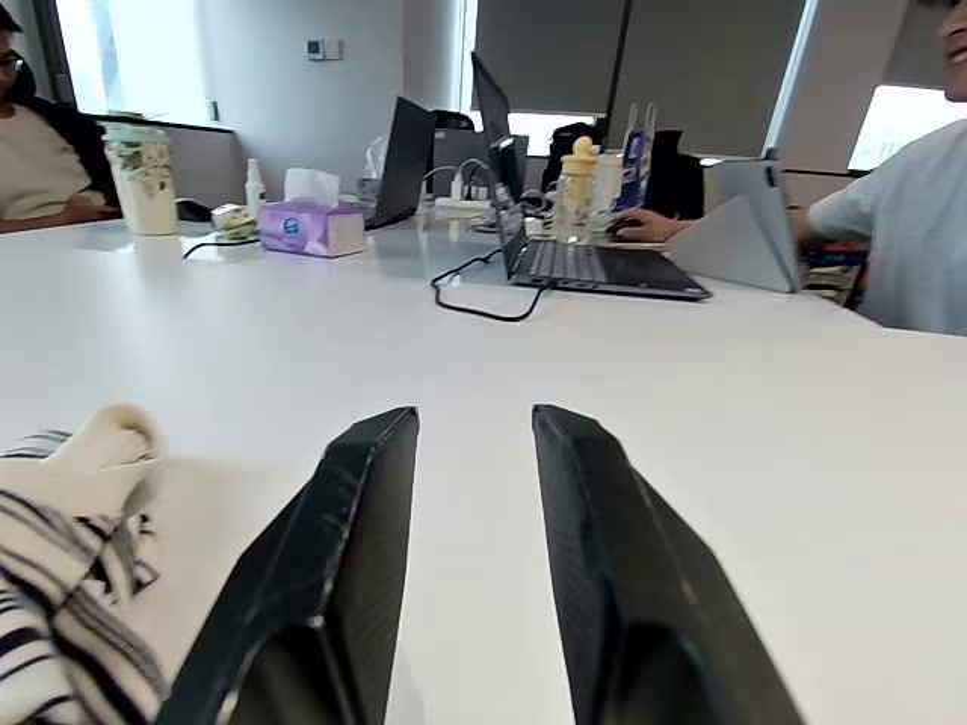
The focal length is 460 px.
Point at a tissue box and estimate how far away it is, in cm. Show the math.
Position in the image: (296, 227)
Opposite edges: (259, 229), (363, 229)
Apparent size = 363 - 259 = 104 px
True size: about 16.3 cm
Distance = focal length * true size / apparent size = 460 * 16.3 / 104 = 72.1 cm
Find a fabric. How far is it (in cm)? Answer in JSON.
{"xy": [35, 195], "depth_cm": 116.4}
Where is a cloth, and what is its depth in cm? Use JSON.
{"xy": [908, 207], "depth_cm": 72.3}
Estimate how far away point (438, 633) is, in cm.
15.8
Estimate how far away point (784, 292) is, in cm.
77.9
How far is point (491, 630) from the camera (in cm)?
16.0
